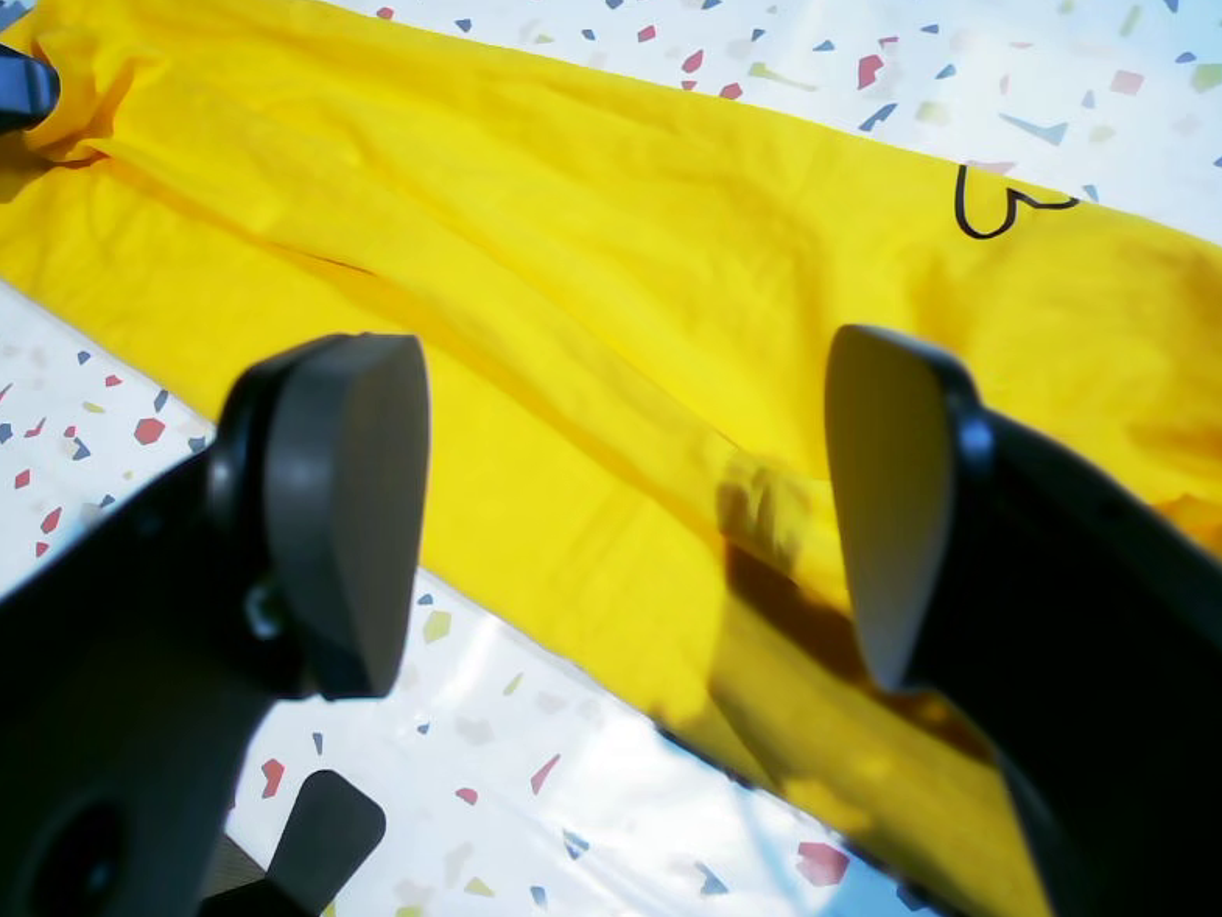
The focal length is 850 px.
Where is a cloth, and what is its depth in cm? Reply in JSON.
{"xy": [305, 172], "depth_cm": 37.4}
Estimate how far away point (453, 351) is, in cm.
32.8
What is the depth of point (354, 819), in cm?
28.6
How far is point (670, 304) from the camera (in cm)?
31.8
